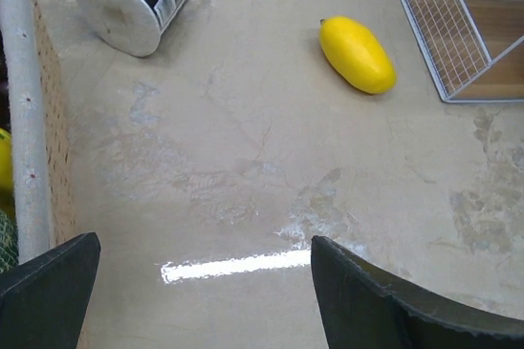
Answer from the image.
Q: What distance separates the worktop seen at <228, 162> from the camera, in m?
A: 0.424 metres
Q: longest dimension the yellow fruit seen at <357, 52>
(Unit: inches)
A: 4.6 inches
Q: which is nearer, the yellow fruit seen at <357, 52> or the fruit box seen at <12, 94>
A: the fruit box
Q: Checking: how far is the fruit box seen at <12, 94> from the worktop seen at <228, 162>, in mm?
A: 247 millimetres
